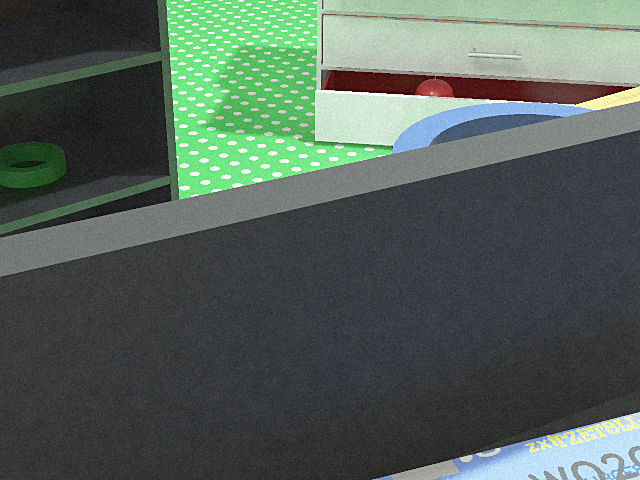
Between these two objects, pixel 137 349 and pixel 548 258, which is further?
pixel 548 258

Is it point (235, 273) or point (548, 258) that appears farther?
point (548, 258)

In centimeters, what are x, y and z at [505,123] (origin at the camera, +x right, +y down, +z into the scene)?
(6.4, -4.0, 34.7)

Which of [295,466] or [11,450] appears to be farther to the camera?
[295,466]

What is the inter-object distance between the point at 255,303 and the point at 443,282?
0.041 meters

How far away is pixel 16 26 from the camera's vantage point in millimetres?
1446

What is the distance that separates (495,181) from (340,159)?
178.8 cm

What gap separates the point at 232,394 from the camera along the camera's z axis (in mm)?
186

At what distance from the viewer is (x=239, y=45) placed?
101.24 inches

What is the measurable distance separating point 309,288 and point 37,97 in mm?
1439

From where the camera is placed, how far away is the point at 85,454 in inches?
6.93

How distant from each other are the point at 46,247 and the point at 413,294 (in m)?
0.072

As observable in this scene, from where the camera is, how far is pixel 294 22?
2.745m

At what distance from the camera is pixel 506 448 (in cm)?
19.9

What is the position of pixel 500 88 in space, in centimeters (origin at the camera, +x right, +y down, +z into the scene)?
(38.7, -32.5, 215.4)

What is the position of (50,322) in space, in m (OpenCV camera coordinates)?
(-0.043, 0.013, 0.161)

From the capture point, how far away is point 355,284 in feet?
0.616

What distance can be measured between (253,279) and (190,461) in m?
0.039

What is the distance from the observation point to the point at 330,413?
0.200 m

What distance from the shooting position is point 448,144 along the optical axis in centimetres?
19.8

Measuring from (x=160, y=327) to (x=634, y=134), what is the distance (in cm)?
10.4
